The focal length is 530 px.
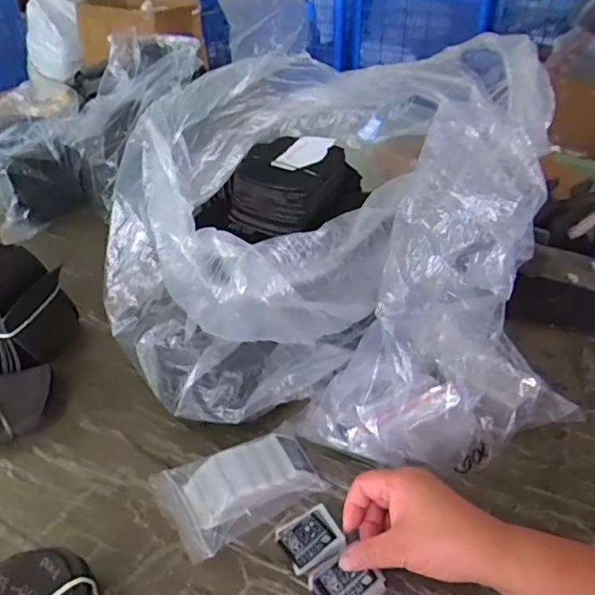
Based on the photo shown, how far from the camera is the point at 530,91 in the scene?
602mm

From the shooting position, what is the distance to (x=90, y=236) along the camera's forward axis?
842 mm

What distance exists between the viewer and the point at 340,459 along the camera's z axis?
507 mm

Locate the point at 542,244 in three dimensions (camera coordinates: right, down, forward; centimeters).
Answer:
(35.3, -7.6, 76.6)

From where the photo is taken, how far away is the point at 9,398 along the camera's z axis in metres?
0.557

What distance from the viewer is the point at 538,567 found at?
0.351 metres

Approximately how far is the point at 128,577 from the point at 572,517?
14.86 inches

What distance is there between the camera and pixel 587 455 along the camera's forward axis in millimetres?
508

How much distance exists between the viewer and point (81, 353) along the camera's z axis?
25.75 inches

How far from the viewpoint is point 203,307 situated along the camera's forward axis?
1.548ft

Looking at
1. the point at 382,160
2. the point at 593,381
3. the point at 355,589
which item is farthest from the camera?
the point at 382,160

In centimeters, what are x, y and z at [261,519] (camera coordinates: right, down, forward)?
(-3.1, 19.5, 46.7)

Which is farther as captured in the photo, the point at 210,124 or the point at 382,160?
the point at 382,160

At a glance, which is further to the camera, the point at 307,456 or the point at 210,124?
the point at 210,124

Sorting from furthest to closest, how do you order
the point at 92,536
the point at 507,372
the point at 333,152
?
the point at 333,152 > the point at 507,372 > the point at 92,536

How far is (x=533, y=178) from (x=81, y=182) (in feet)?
2.300

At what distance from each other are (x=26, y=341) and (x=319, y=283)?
14.26 inches

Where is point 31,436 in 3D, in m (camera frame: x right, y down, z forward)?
(-0.270, 0.141, 0.545)

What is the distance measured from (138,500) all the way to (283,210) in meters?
0.356

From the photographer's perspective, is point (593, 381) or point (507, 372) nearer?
point (507, 372)

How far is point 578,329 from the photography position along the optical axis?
2.134ft

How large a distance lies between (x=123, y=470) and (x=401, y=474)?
269 mm

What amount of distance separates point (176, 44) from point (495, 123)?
2.266 ft
